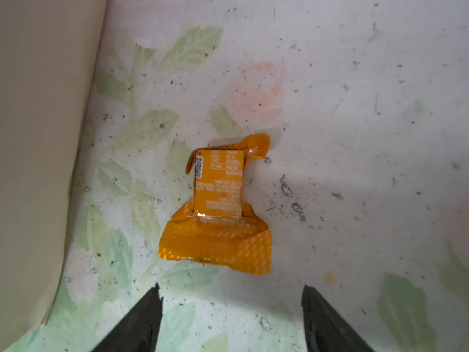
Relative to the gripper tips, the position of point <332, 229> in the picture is higher.
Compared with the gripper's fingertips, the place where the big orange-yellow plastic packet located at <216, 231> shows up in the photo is higher.
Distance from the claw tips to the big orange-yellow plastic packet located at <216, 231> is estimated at 39 millimeters.
